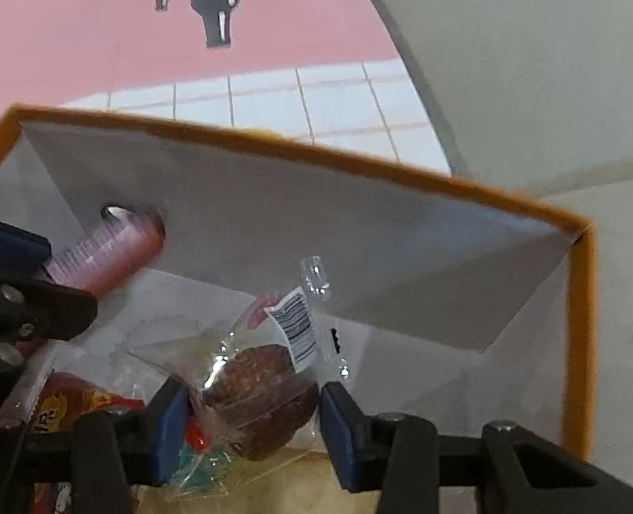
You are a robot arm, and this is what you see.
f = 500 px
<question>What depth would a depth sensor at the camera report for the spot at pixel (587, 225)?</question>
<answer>141 millimetres</answer>
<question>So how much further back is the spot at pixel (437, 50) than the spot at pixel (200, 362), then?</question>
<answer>234 millimetres</answer>
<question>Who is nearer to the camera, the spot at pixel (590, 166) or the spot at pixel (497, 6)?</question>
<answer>the spot at pixel (590, 166)</answer>
